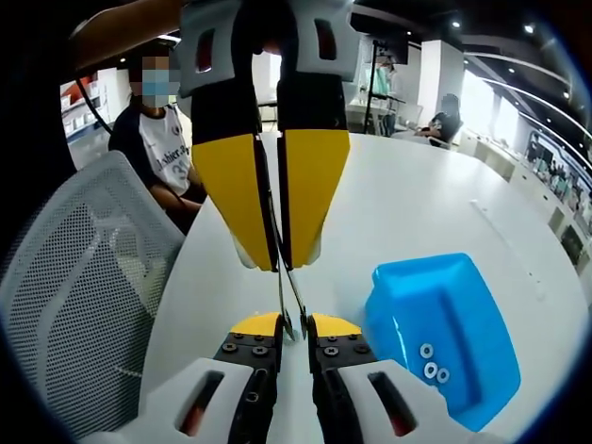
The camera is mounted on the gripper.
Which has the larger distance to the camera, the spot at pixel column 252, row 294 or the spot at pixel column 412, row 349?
The spot at pixel column 252, row 294
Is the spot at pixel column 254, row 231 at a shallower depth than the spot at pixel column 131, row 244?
Yes
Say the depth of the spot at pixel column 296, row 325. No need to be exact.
Approx. 16cm
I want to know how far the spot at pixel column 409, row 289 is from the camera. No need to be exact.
Approx. 17cm
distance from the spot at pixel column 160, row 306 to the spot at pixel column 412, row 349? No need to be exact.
Approx. 25cm
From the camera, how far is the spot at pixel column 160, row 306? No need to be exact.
Approx. 16cm
